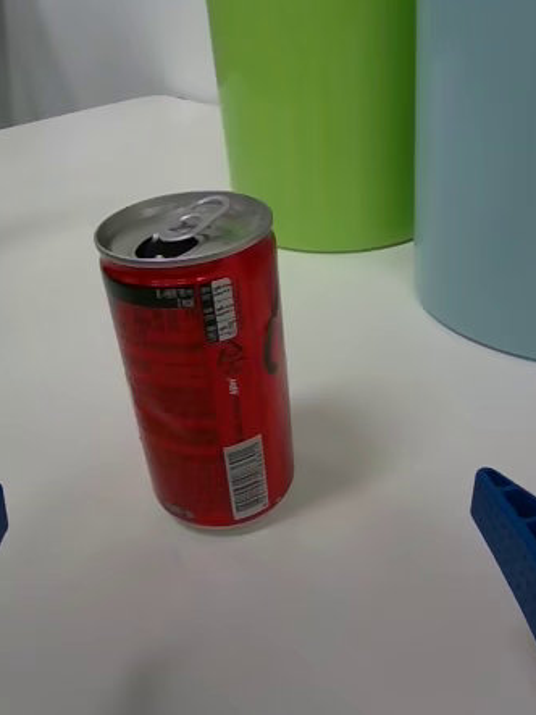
| sensor-to-can @ (199, 360) distance | 177 millimeters |
| farther-by the spot at (138, 31) vs the spot at (201, 614) | 689 millimeters |
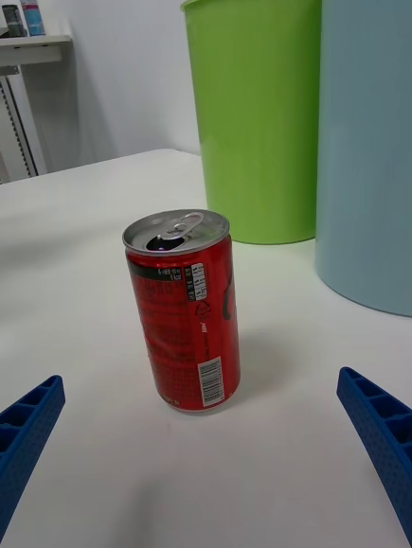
| sensor-to-green bin @ (254, 104) distance | 326 millimeters |
| farther-by the spot at (306, 192) vs the spot at (367, 116) | 140 millimeters |
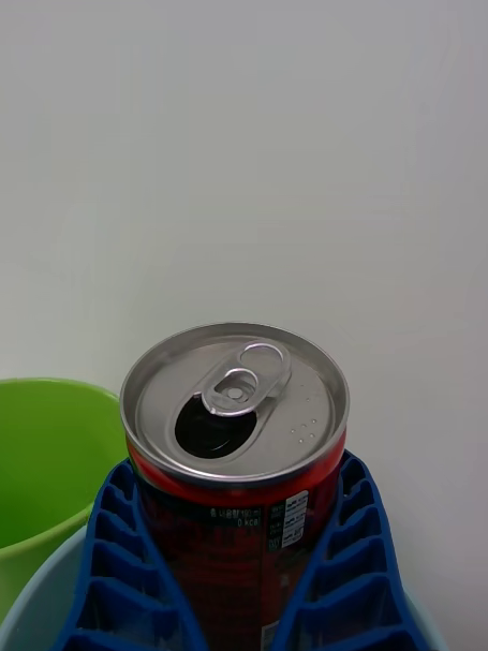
| sensor-to-spot at (367, 157) distance | 244 millimeters |
| farther-by the spot at (163, 231) vs the spot at (454, 343) | 96 millimeters |
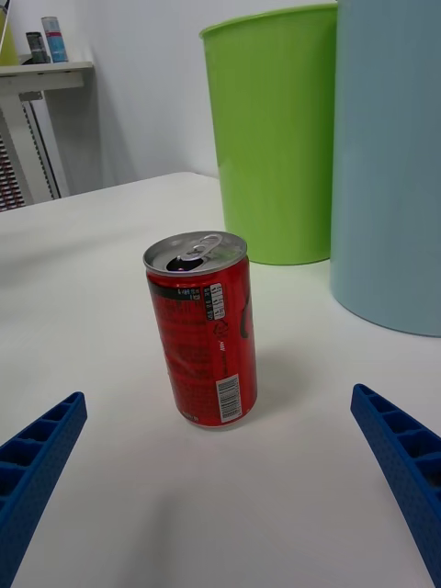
| sensor-to-can @ (203, 326) distance | 171 millimeters |
| farther-by the spot at (49, 68) vs the spot at (109, 240) | 692 millimeters |
